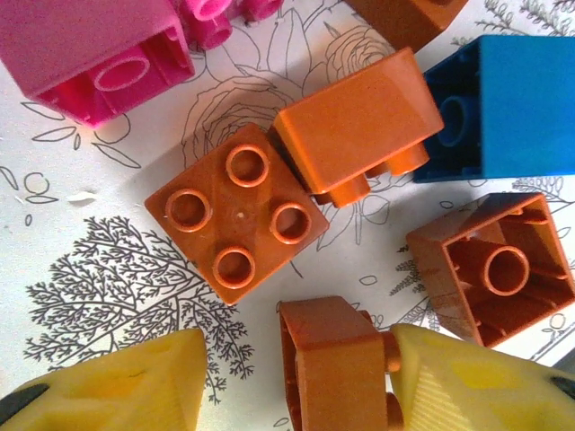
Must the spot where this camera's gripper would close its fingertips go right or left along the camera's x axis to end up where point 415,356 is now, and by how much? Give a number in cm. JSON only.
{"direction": "right", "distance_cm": 2.4}

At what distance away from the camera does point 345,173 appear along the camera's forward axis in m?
0.072

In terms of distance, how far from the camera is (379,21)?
99 millimetres

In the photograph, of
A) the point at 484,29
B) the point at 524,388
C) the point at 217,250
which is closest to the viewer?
the point at 524,388

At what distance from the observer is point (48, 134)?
0.091m

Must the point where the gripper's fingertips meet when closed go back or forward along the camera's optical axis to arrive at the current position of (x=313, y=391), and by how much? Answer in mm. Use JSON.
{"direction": "back", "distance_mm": 20}

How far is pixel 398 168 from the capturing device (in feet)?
0.259

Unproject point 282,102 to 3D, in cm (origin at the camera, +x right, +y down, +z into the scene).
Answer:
(-0.2, -3.3, 10.0)

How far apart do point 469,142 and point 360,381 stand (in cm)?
6.2

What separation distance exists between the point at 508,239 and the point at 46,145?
0.134 metres

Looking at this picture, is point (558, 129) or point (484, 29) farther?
point (484, 29)

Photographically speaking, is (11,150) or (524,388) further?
(11,150)

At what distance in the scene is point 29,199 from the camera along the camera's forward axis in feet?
0.300

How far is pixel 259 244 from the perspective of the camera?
82mm

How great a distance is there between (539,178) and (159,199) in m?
0.118

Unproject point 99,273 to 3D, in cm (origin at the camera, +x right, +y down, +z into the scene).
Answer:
(-5.2, 1.6, 9.5)

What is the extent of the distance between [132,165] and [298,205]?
0.049m

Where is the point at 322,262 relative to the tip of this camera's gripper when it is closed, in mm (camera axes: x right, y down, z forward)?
(8, -20, 11)

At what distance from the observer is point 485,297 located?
10.3 centimetres

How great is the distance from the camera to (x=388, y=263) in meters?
0.108

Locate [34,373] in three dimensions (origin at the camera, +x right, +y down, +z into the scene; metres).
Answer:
(-0.069, 0.043, 0.094)

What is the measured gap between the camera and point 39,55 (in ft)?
0.204

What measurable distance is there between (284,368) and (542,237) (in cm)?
7.9

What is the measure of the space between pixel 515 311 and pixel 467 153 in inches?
1.82

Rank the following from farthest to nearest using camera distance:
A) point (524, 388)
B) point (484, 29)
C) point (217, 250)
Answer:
point (484, 29) → point (217, 250) → point (524, 388)

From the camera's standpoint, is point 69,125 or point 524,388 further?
point 69,125

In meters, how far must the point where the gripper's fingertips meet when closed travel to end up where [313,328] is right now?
0.014
